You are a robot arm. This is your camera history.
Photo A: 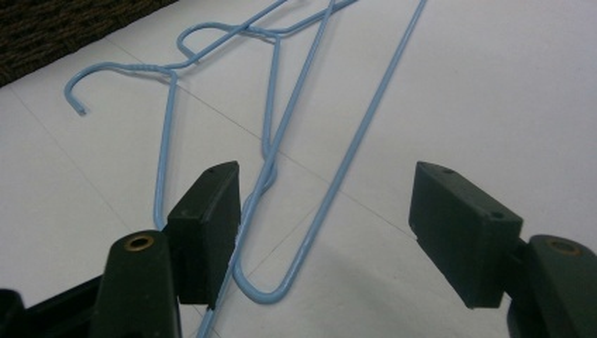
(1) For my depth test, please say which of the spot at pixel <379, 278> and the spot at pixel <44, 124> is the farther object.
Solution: spot at pixel <44, 124>
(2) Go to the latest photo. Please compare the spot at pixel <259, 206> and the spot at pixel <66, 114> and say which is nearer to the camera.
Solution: spot at pixel <259, 206>
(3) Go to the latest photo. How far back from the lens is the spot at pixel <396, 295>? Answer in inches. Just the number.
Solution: 5.3
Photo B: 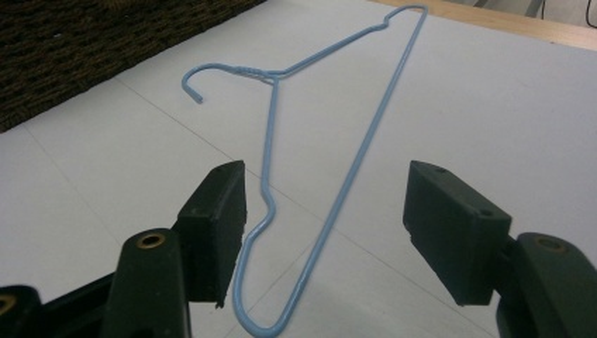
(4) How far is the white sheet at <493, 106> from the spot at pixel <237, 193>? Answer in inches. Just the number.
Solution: 9.5
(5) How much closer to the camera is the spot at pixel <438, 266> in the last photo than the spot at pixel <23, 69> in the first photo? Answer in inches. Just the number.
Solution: 7.2
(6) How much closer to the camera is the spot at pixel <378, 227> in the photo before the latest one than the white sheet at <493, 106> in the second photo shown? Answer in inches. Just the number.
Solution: 3.5
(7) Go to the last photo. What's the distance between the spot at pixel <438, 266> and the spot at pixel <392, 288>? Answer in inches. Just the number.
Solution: 3.3
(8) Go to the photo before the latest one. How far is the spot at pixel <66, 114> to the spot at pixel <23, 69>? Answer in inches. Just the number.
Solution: 3.3
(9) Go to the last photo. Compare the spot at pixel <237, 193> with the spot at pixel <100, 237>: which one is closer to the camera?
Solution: spot at pixel <237, 193>
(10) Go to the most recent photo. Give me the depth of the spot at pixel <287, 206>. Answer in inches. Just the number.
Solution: 7.8
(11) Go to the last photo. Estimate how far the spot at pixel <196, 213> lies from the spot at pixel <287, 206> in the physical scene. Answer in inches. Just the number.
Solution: 5.2
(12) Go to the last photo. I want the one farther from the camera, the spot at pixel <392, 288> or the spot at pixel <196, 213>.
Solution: spot at pixel <392, 288>
